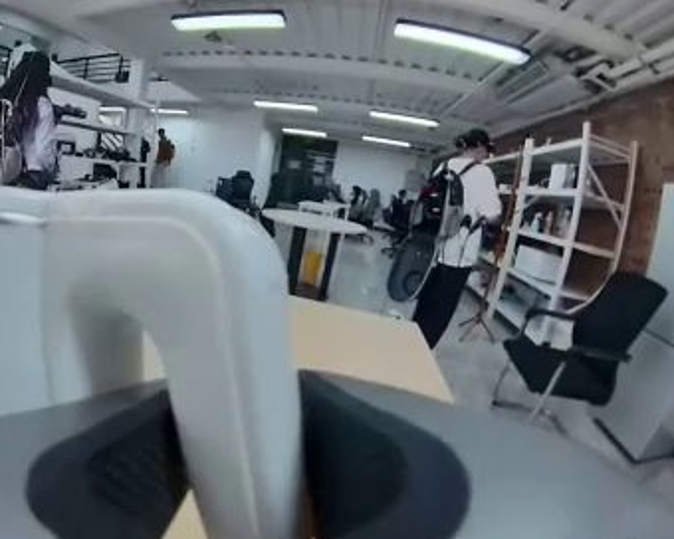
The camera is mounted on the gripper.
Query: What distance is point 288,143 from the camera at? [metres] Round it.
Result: I'd estimate 5.08 metres.
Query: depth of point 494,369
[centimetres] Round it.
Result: The depth is 229 centimetres.
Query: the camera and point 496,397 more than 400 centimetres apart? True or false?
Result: false
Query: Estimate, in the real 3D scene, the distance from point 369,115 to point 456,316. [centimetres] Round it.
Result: About 344 centimetres apart.
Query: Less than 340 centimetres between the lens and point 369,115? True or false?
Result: false
